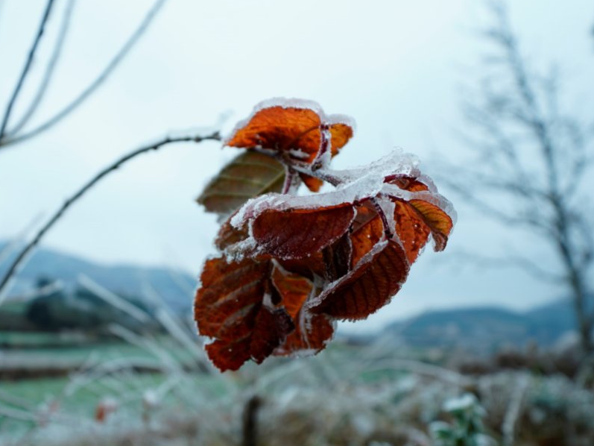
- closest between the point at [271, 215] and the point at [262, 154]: point at [271, 215]
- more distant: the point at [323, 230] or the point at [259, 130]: point at [259, 130]
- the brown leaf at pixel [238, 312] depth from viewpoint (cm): 24
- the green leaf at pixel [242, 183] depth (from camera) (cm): 27
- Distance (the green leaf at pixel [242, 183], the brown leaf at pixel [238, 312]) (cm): 6
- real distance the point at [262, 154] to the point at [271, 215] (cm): 6
